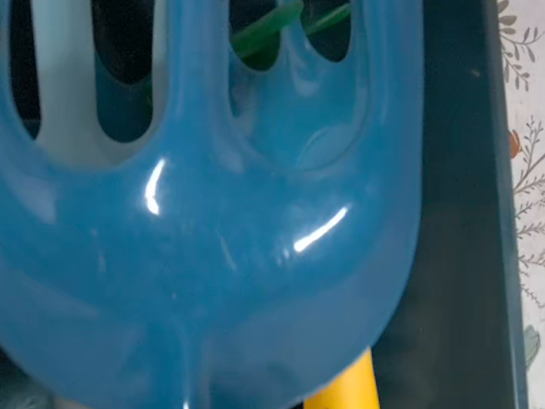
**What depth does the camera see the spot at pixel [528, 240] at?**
Approximately 25.4 cm.

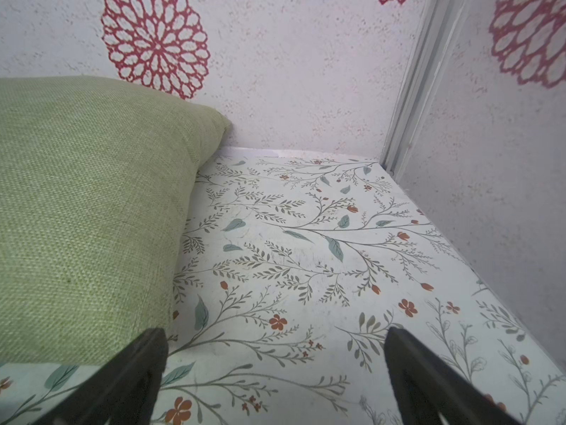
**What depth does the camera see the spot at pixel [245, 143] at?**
Approximately 50.2 cm.

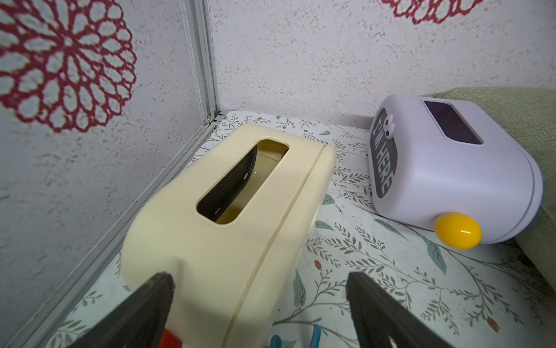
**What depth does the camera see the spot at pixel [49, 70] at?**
Approximately 18.4 cm.

